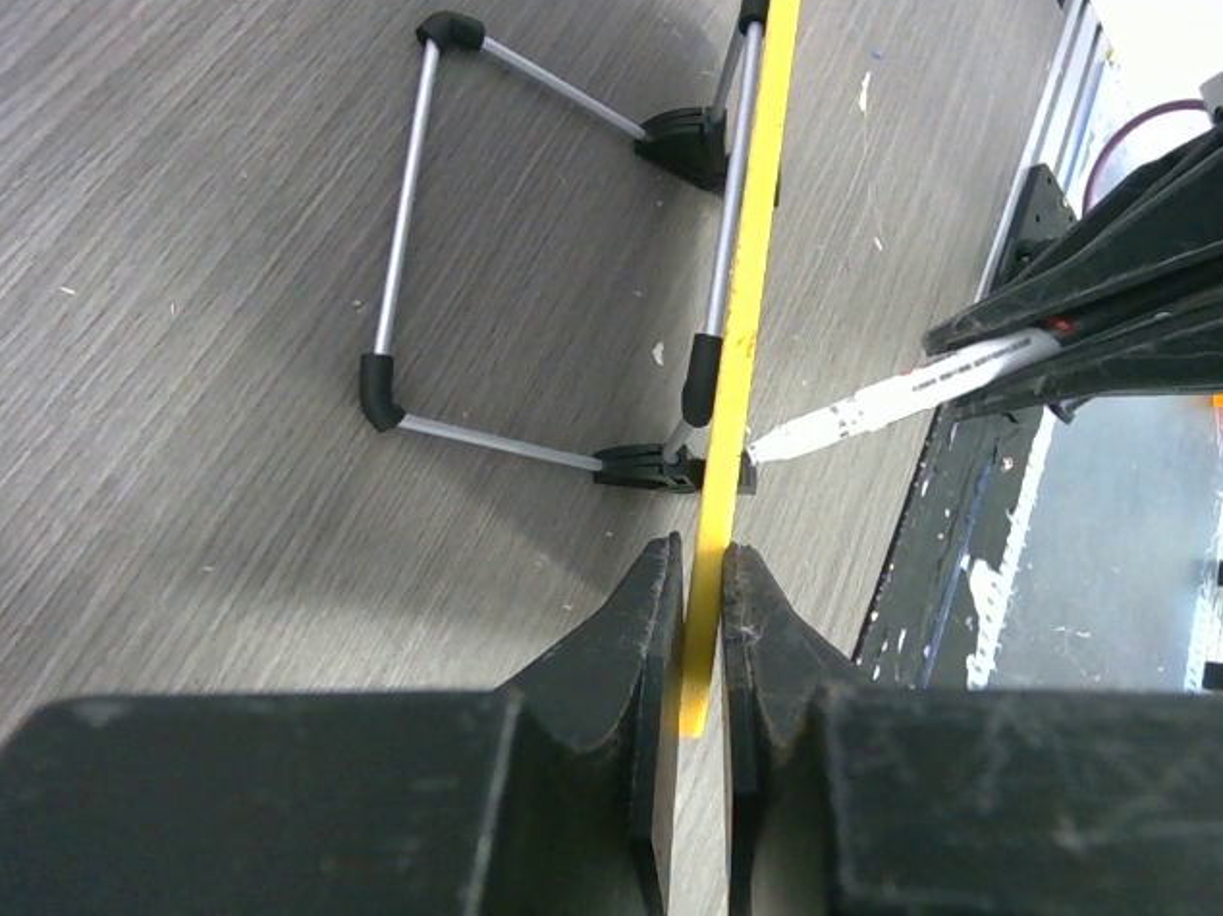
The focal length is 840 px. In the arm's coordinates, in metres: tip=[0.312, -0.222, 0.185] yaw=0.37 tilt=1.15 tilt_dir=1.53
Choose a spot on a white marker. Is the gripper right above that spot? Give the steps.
White marker: at (963, 371)
Where the gripper would land: (359, 559)
Gap right in the image ≈ 0.071 m
Gap up in the image ≈ 0.042 m
Image right, in the arm's axes = (cos(yaw), sin(yaw)) = (cos(0.37), sin(0.37)) = (0.932, 0.362)
Image up, in the arm's axes = (-sin(yaw), cos(yaw)) = (-0.362, 0.932)
Move = gap right × image right + gap up × image up = 0.071 × (0.932, 0.362) + 0.042 × (-0.362, 0.932) = (0.051, 0.065) m
New position = tip + move = (0.312, -0.222) + (0.051, 0.065) = (0.363, -0.157) m
Distance to move = √(0.051² + 0.065²) = 0.083 m
Lined up (within 0.02 m)? 0.083 ≥ 0.02, so no
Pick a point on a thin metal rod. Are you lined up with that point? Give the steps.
Thin metal rod: at (496, 49)
Where the gripper would land: (359, 559)
Gap right in the image ≈ 0.038 m
Gap up in the image ≈ 0.194 m
Image right, in the arm's axes = (cos(yaw), sin(yaw)) = (cos(0.37), sin(0.37)) = (0.932, 0.362)
Image up, in the arm's axes = (-sin(yaw), cos(yaw)) = (-0.362, 0.932)
Move = gap right × image right + gap up × image up = 0.038 × (0.932, 0.362) + 0.194 × (-0.362, 0.932) = (-0.035, 0.195) m
New position = tip + move = (0.312, -0.222) + (-0.035, 0.195) = (0.277, -0.027) m
Distance to move = √((-0.035)² + 0.195²) = 0.198 m
Lined up (within 0.02 m)? 0.198 ≥ 0.02, so no
